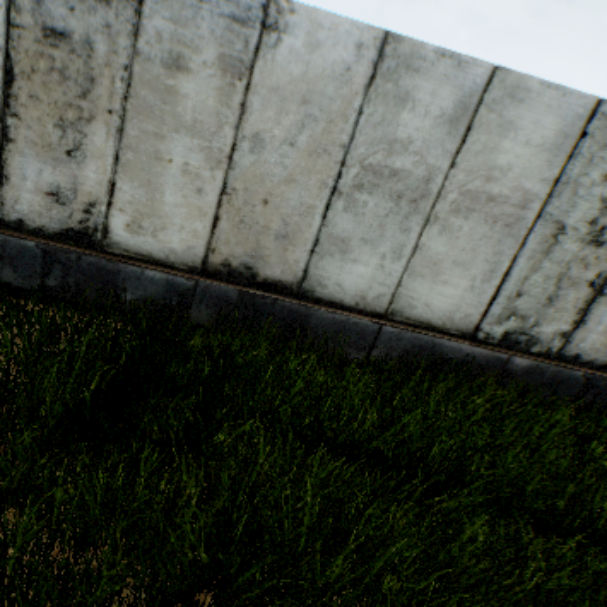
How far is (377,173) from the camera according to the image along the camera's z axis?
6551mm

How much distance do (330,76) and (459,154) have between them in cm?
169

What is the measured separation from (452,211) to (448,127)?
36.5 inches

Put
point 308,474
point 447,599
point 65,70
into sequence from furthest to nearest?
point 65,70 → point 308,474 → point 447,599

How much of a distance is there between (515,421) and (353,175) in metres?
3.33

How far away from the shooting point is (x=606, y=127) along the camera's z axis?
6787 mm

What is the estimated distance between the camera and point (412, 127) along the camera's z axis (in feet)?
21.1

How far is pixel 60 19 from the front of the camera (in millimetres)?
5412

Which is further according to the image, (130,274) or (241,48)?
(130,274)

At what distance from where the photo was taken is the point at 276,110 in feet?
20.0

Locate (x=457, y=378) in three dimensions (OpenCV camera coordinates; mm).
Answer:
(1845, 965, 7087)

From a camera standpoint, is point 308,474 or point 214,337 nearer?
point 308,474

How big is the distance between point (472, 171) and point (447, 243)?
83 cm

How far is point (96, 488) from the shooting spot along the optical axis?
11.4 ft

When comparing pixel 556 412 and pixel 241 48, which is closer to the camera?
pixel 241 48

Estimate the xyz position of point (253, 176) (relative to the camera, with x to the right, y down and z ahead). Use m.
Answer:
(-0.60, -1.39, 6.32)

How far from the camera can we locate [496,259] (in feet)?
23.7

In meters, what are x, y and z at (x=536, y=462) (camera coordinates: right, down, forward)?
(2.48, 1.77, 6.30)

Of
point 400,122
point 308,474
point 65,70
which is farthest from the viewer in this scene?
point 400,122

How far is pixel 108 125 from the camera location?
584 cm

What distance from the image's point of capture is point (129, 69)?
18.7 feet

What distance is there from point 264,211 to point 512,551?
4.21 m

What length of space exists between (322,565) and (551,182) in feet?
16.8
